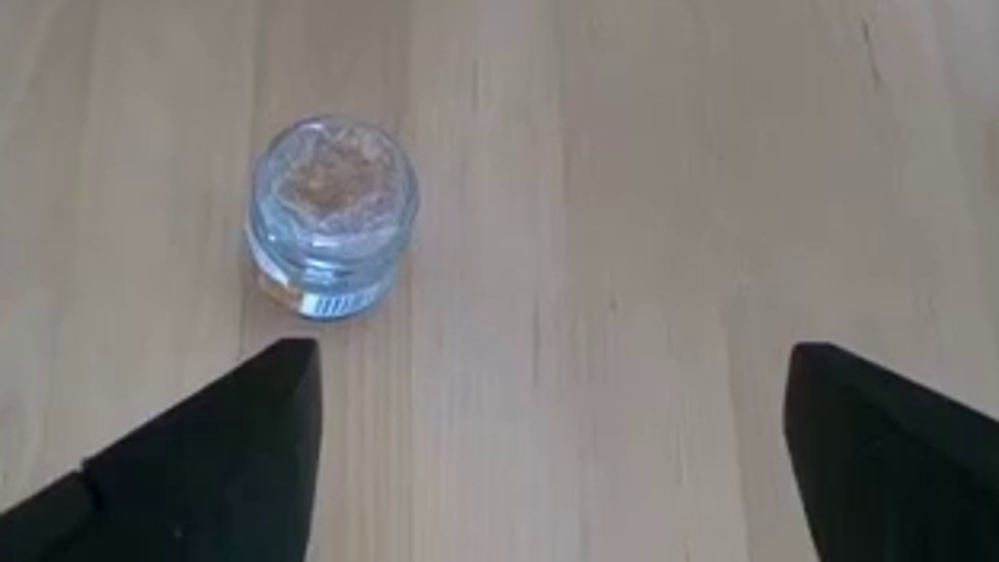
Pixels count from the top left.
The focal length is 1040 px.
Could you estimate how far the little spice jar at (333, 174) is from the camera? 0.24 m
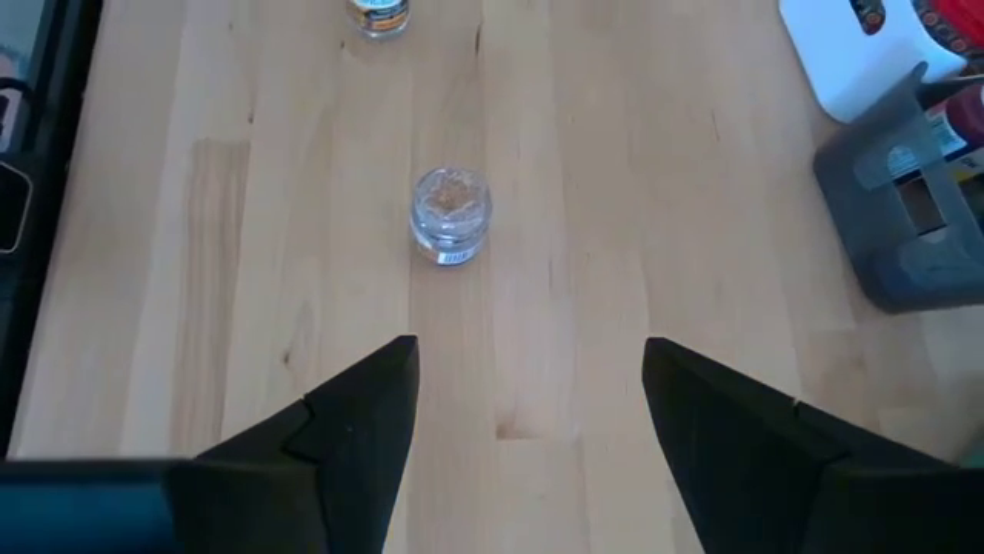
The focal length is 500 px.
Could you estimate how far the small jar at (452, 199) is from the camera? 0.24 m
